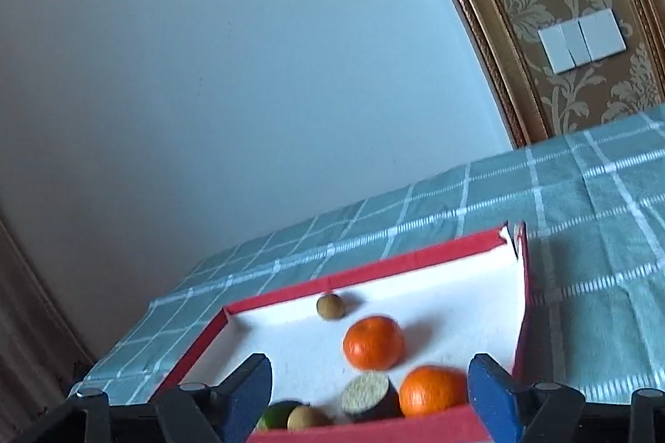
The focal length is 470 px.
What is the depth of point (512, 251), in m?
0.373
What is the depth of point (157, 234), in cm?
102.4
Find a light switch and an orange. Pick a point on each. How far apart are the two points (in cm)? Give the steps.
Light switch: pixel (600, 27), depth ≈ 75.4 cm
Orange: pixel (373, 343), depth ≈ 32.2 cm
Difference in the image plane ≈ 66.5 cm
Depth difference = 75.4 - 32.2 = 43.2 cm
Total distance = √(difference in the image plane² + depth difference²) = √(66.5² + 43.2²) = 79.3 cm
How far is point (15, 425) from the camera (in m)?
0.834
